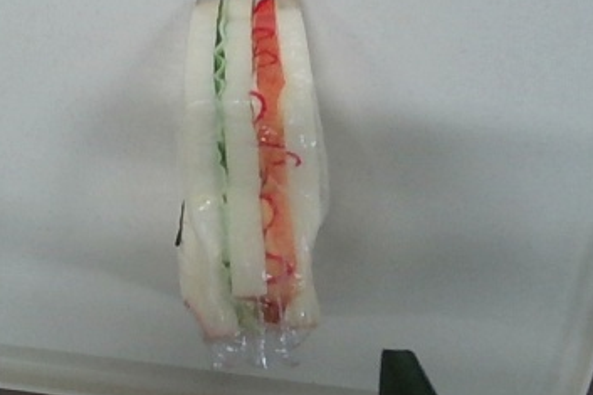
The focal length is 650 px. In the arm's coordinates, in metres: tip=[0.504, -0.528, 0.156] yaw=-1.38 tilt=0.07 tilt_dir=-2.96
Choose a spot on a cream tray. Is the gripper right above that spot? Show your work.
Cream tray: pixel (2, 76)
Spot straight below the gripper: (204, 261)
Offset right in the picture ≈ -0.096 m
Offset up in the picture ≈ 0.053 m
Picture right, in the arm's axes = (cos(yaw), sin(yaw)) = (cos(-1.38), sin(-1.38)) = (0.190, -0.982)
Picture up, in the arm's axes = (-sin(yaw), cos(yaw)) = (0.982, 0.190)
Move = offset right × picture right + offset up × picture up = -0.096 × (0.190, -0.982) + 0.053 × (0.982, 0.190) = (0.034, 0.104) m
Target = tip + move = (0.504, -0.528) + (0.034, 0.104) = (0.538, -0.424) m
Length of the move = √(0.034² + 0.104²) = 0.109 m
Lined up (within 0.02 m)? 0.109 ≥ 0.02, so no
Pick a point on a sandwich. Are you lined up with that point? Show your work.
Sandwich: pixel (252, 167)
Spot straight below the gripper: (204, 261)
Offset right in the picture ≈ 0.017 m
Offset up in the picture ≈ 0.029 m
Picture right, in the arm's axes = (cos(yaw), sin(yaw)) = (cos(-1.38), sin(-1.38)) = (0.190, -0.982)
Picture up, in the arm's axes = (-sin(yaw), cos(yaw)) = (0.982, 0.190)
Move = offset right × picture right + offset up × picture up = 0.017 × (0.190, -0.982) + 0.029 × (0.982, 0.190) = (0.032, -0.011) m
Target = tip + move = (0.504, -0.528) + (0.032, -0.011) = (0.536, -0.539) m
Length of the move = √(0.032² + (-0.011)²) = 0.034 m
Lined up (within 0.02 m)? 0.034 ≥ 0.02, so no
